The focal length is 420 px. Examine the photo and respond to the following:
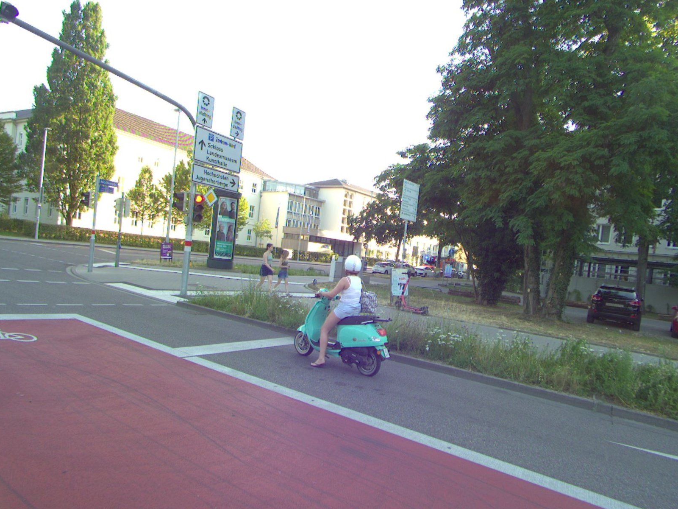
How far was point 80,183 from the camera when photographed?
121 feet

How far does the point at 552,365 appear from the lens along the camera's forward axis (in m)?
6.99

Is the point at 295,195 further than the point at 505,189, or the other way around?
the point at 295,195

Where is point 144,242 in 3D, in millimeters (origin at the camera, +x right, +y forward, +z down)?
(-19310, 41503, -1136)

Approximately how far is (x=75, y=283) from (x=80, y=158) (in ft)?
98.2

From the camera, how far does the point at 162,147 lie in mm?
58710

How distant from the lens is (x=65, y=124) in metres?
36.7

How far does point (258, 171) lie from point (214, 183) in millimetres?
67500

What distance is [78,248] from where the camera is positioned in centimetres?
2948

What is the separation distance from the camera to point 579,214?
1446cm

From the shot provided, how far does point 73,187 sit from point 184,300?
36.2m

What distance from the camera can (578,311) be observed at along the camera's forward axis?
23.4 metres

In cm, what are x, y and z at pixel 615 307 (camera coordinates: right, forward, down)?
(1077, 1621, 200)

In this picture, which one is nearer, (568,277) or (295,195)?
(568,277)

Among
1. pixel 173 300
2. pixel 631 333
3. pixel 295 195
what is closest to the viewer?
pixel 173 300

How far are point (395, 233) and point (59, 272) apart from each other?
89.0 ft

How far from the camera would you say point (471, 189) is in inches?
650

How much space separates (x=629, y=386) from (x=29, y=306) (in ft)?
33.9

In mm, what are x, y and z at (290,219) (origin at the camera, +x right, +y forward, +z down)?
(-8807, 75237, -6011)

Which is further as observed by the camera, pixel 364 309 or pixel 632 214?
pixel 632 214

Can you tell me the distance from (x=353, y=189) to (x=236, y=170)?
219 ft

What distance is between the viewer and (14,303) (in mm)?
8230

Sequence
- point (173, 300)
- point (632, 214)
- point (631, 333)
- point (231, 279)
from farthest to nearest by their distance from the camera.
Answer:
point (231, 279), point (631, 333), point (632, 214), point (173, 300)
